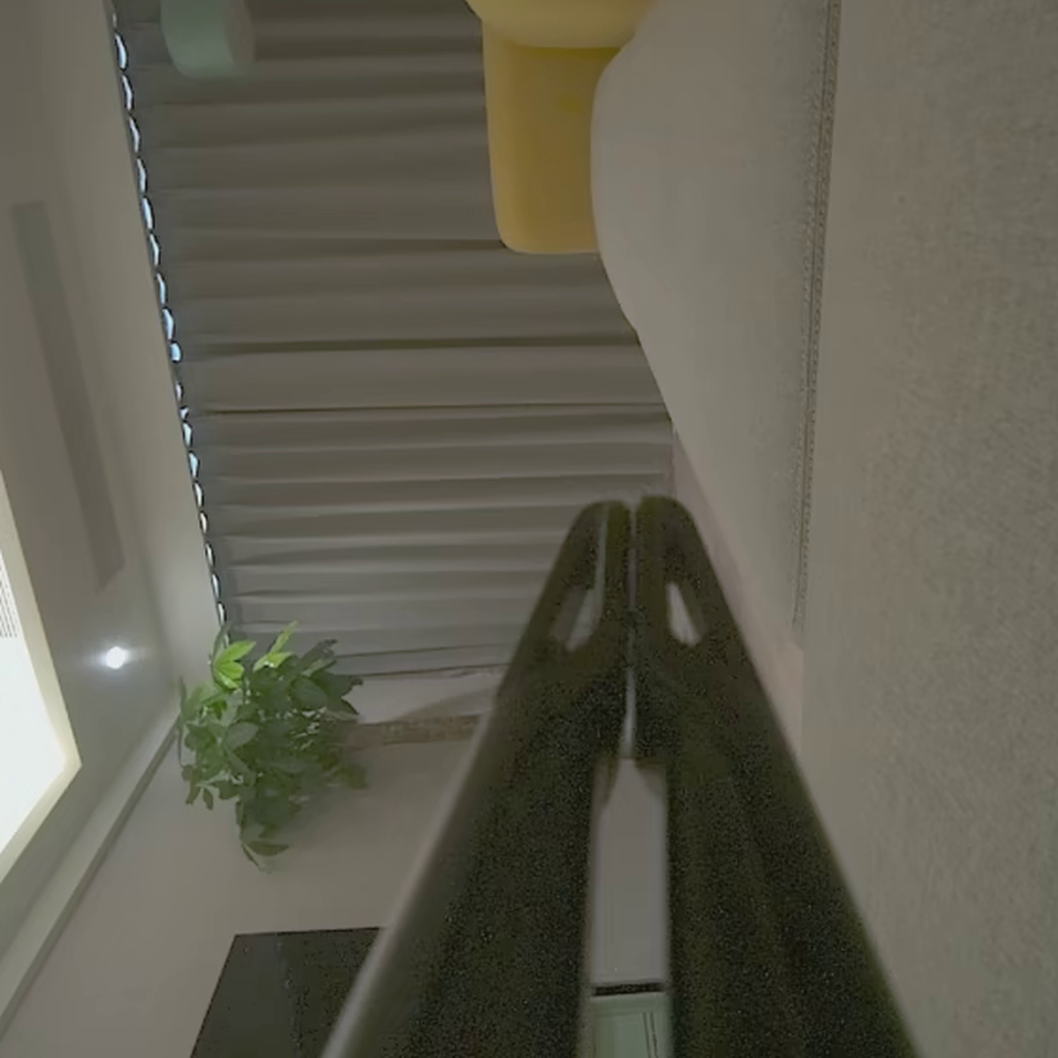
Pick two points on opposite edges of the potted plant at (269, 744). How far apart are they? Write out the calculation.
Real span ≈ 72.2 cm
Edges: (263, 653), (278, 852)
Span in the image = √((278 − 263)² + (852 − 653)²) = 200 px
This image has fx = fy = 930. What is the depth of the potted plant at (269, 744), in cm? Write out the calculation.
Distance = focal length × real span ÷ span in the image = 930 × 72.2 ÷ 200 = 335.7 cm
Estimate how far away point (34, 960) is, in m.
2.81
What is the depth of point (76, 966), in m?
2.85
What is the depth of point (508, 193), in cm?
290.0
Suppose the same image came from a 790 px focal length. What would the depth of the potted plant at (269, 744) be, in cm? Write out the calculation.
Distance = focal length × real span ÷ span in the image = 790 × 72.2 ÷ 200 = 285.2 cm
